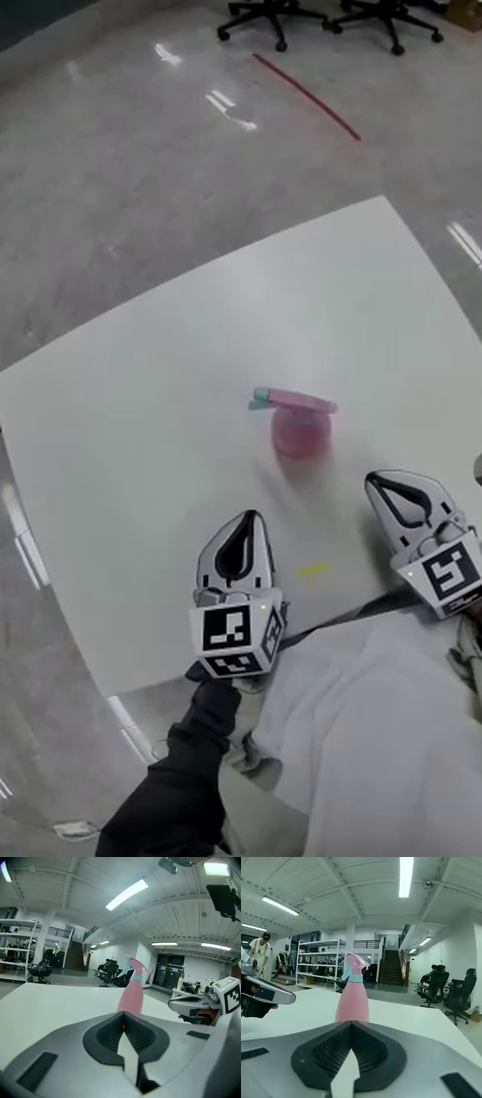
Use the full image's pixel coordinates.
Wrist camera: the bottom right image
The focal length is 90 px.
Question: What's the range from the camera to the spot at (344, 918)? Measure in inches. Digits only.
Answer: 121.9

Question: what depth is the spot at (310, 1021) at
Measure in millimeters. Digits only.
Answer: 269

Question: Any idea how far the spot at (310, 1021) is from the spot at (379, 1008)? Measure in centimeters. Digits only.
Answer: 30.0

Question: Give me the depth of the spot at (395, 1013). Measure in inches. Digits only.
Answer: 14.9

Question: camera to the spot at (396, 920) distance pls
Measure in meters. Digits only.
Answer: 2.772

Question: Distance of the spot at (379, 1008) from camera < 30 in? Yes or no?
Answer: Yes

